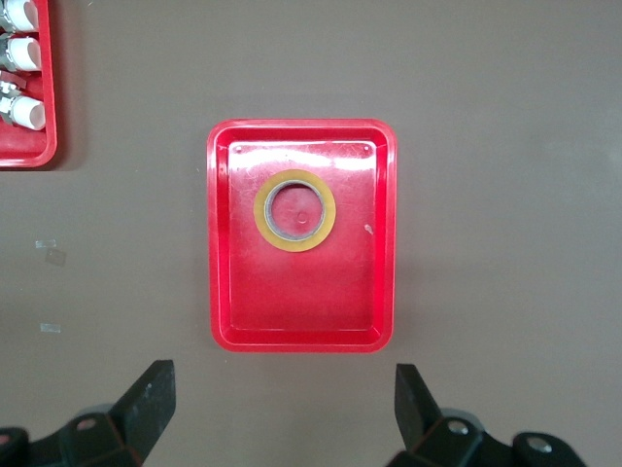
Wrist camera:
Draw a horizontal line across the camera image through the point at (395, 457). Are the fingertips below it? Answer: Nope
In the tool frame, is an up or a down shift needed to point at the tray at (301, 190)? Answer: up
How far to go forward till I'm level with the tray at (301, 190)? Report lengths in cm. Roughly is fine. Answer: 41
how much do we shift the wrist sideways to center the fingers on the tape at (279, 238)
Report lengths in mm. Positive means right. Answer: -32
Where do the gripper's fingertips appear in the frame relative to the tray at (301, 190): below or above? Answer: Below
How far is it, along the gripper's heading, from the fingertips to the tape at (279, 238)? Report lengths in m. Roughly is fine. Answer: 0.36
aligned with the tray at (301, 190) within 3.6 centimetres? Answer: Nope
